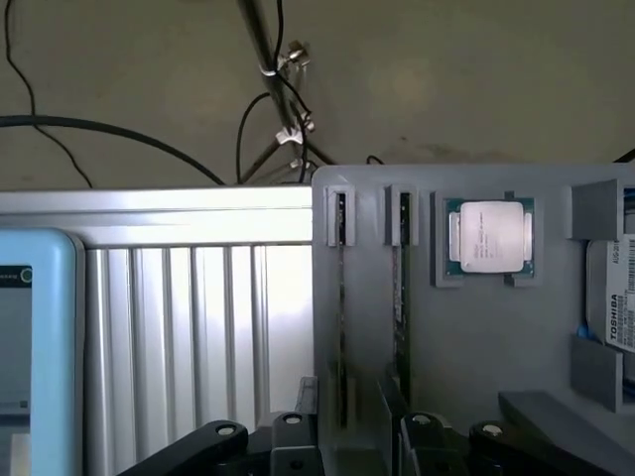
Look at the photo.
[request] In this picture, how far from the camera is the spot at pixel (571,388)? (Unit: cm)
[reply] approx. 24.3 centimetres
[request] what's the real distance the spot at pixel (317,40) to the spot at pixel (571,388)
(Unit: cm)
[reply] approx. 107.1 centimetres
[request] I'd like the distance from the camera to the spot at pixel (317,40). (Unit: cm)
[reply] approx. 107.7 centimetres
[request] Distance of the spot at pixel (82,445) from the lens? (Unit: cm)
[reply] approx. 23.4 centimetres
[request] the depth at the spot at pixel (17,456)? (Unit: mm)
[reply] approx. 220 millimetres
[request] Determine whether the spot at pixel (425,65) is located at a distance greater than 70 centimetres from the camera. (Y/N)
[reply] Y
